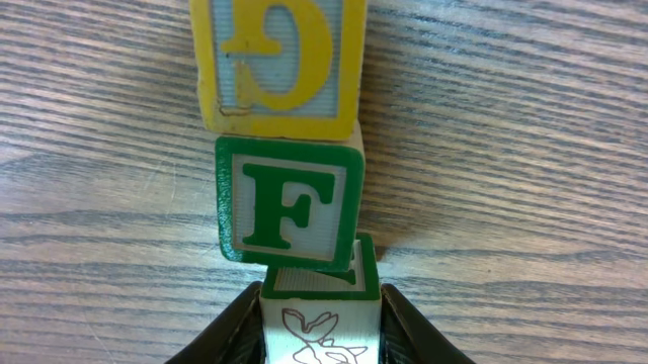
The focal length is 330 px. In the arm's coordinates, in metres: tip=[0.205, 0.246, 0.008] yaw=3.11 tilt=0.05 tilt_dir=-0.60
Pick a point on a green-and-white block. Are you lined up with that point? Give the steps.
Green-and-white block: at (322, 323)
Where the gripper would land: (320, 301)
Gap right in the picture ~ 0.001 m
Gap up in the picture ~ 0.005 m (as if seen from straight overhead; perspective puts the point's pixel below the landing spot)
Picture right, in the arm's axes = (cos(yaw), sin(yaw)) = (cos(3.11), sin(3.11)) = (-1.000, 0.032)
Picture up, in the arm's axes = (-sin(yaw), cos(yaw)) = (-0.032, -1.000)
Move = gap right * picture right + gap up * picture up = 0.001 * (-1.000, 0.032) + 0.005 * (-0.032, -1.000) = (-0.001, -0.005) m
New position = tip + move = (0.205, 0.246) + (-0.001, -0.005) = (0.204, 0.241) m
Length of the move = sqrt((-0.001)**2 + (-0.005)**2) = 0.005 m
Lined up (within 0.02 m)? 0.005 < 0.02, so yes
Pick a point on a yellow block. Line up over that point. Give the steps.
Yellow block: at (278, 65)
Where the gripper would land: (320, 301)
Gap right in the picture ~ -0.007 m
Gap up in the picture ~ 0.065 m
Picture right, in the arm's axes = (cos(yaw), sin(yaw)) = (cos(3.11), sin(3.11)) = (-1.000, 0.032)
Picture up, in the arm's axes = (-sin(yaw), cos(yaw)) = (-0.032, -1.000)
Move = gap right * picture right + gap up * picture up = -0.007 * (-1.000, 0.032) + 0.065 * (-0.032, -1.000) = (0.005, -0.065) m
New position = tip + move = (0.205, 0.246) + (0.005, -0.065) = (0.210, 0.181) m
Length of the move = sqrt(0.005**2 + (-0.065)**2) = 0.065 m
Lined up already (within 0.02 m)? 0.065 >= 0.02, so no
